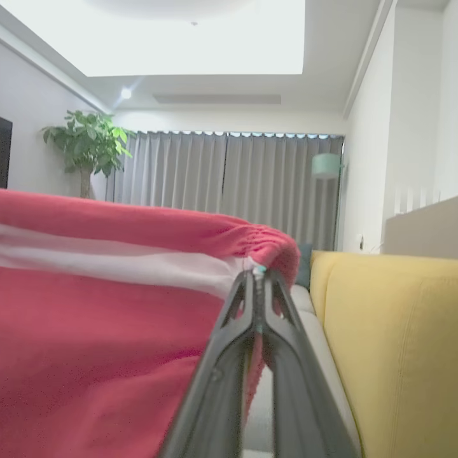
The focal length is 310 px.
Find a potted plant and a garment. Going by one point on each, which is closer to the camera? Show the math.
Potted plant: pixel (90, 140), depth: about 316.2 cm
Garment: pixel (36, 299), depth: about 13.0 cm
Compare the depths: 13.0 < 316.2
Closer: garment
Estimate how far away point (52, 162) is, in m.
3.144
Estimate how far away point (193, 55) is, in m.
2.754
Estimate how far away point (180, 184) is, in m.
4.019
